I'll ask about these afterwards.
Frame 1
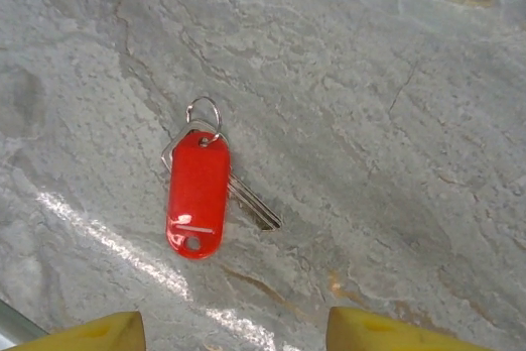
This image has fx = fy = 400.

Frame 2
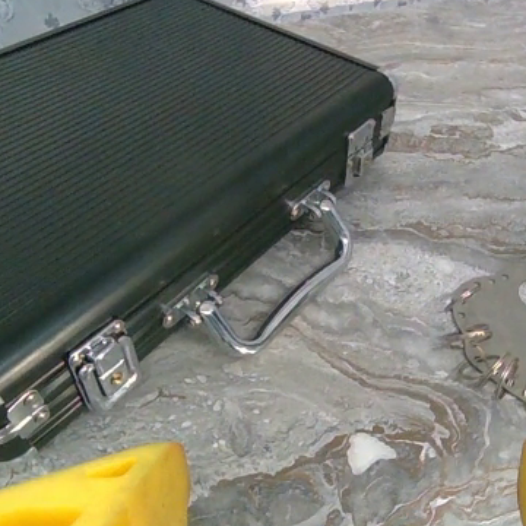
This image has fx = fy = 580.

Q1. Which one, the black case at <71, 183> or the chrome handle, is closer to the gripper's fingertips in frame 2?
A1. chrome handle

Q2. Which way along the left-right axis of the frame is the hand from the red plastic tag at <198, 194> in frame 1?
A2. right

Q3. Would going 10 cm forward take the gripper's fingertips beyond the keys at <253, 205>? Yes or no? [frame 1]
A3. Yes

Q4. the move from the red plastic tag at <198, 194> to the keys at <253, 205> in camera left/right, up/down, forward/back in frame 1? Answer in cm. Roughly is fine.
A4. right: 2, down: 0, forward: 0

